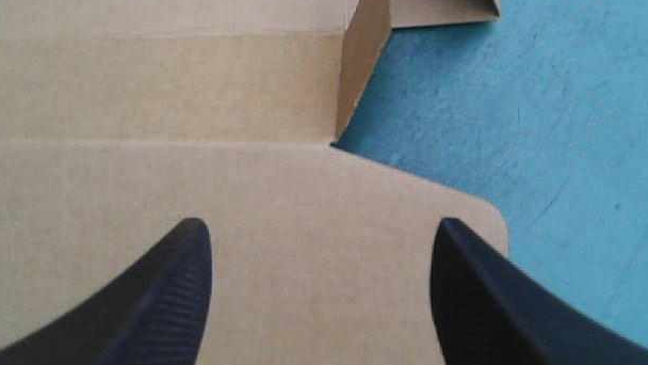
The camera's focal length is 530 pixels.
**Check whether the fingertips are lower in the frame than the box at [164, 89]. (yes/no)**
Yes.

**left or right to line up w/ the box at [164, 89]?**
left

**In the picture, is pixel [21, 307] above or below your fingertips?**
Below.

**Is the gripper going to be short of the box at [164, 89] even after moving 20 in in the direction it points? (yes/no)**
No.

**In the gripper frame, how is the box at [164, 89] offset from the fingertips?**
Left by 4.1 in, down by 1.5 in, forward by 9.5 in.

